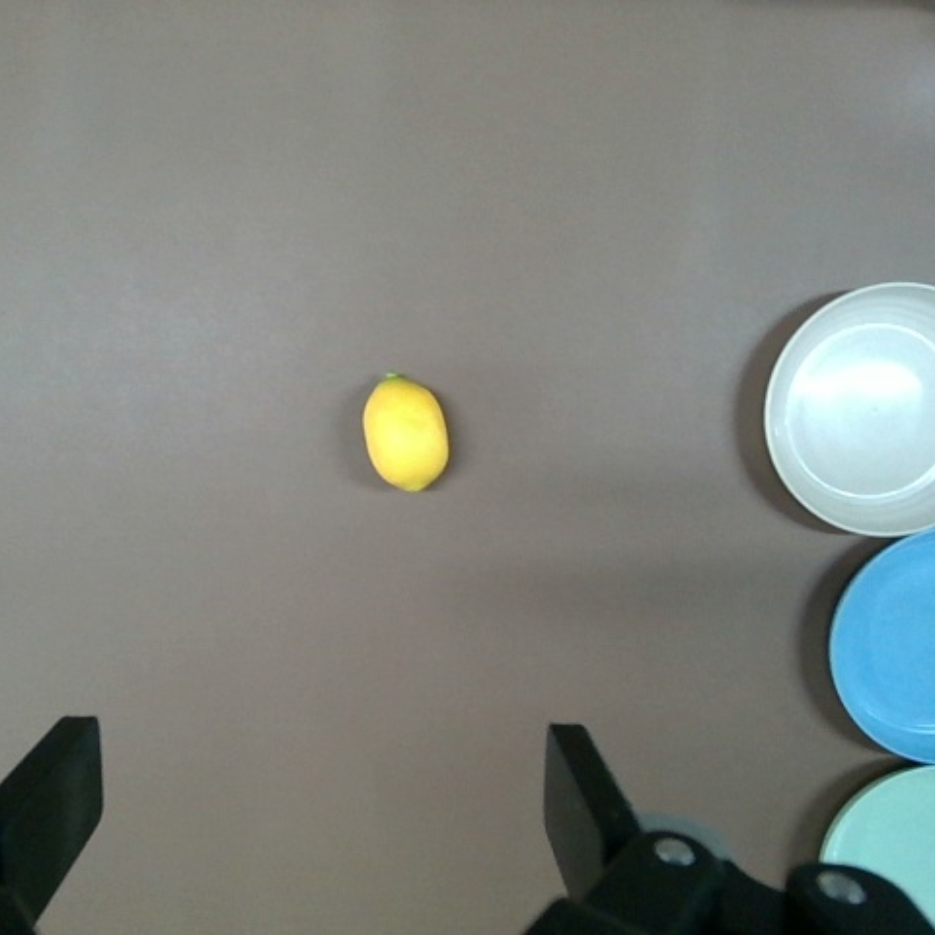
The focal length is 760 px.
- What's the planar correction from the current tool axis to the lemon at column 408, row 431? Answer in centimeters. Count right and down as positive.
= [3.6, -6.0]
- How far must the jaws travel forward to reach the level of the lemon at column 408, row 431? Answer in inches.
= 15.8
